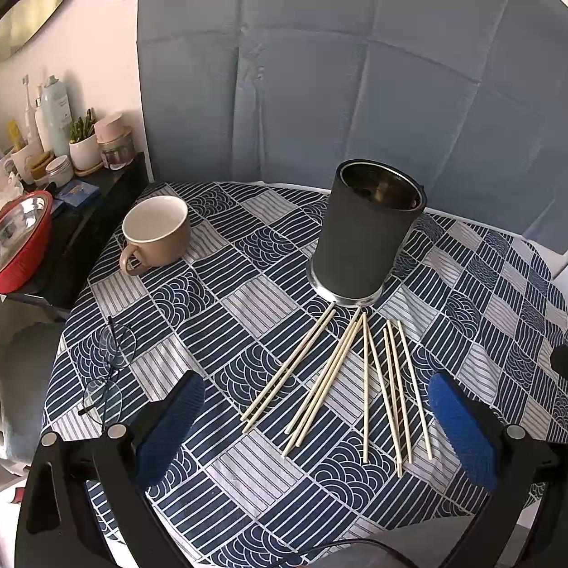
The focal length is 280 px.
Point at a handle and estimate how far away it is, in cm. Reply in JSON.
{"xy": [131, 248], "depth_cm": 29.6}
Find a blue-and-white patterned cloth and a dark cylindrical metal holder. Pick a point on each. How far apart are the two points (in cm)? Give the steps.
Blue-and-white patterned cloth: at (480, 309), depth ≈ 42.6 cm
Dark cylindrical metal holder: at (365, 211), depth ≈ 26.6 cm
Difference across the image ≈ 26.3 cm
Depth difference = 42.6 - 26.6 = 16.0 cm
Distance = √(difference across the image² + depth difference²) = √(26.3² + 16.0²) = 30.8 cm
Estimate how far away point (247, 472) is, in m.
0.235
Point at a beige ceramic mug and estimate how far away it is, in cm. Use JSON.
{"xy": [156, 227], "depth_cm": 35.1}
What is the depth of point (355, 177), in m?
0.319
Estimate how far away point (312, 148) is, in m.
0.454
